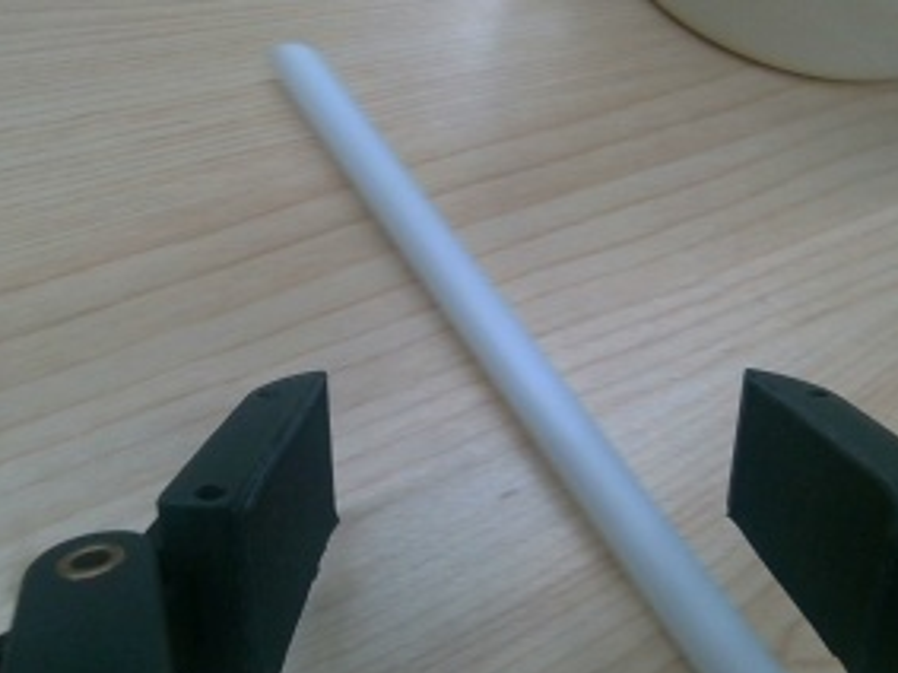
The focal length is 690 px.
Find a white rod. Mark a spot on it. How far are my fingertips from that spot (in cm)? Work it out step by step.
Where the fingertips would meet: pixel (522, 427), depth ≈ 11.4 cm
White rod: pixel (537, 395), depth ≈ 14.5 cm
Forward = object depth − fingertip depth = 14.5 − 11.4 = 3.1 cm
Right of the fingertips ≈ 0.6 cm
Down from the fingertips ≈ -0.5 cm
Distance = √(forward² + right² + down²) = √(3.1² + 0.6² + (-0.5)²) = 3.2 cm
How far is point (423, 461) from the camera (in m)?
0.140
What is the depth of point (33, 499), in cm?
12.7
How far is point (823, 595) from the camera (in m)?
0.083
